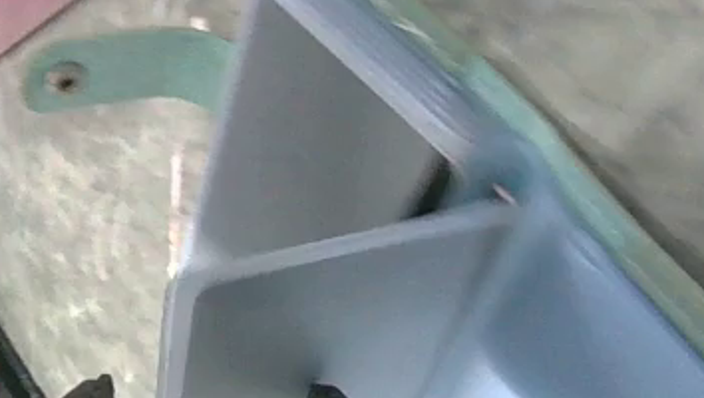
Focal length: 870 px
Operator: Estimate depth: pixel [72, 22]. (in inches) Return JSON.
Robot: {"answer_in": 11.3}
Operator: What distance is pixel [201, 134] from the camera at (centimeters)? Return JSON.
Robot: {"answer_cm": 23.6}
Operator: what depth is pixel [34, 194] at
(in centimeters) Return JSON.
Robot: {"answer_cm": 36.4}
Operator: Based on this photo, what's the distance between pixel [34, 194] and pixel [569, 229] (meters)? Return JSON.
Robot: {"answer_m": 0.278}
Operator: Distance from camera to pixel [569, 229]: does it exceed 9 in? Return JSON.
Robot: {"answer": false}
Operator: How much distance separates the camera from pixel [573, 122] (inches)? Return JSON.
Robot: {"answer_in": 5.6}
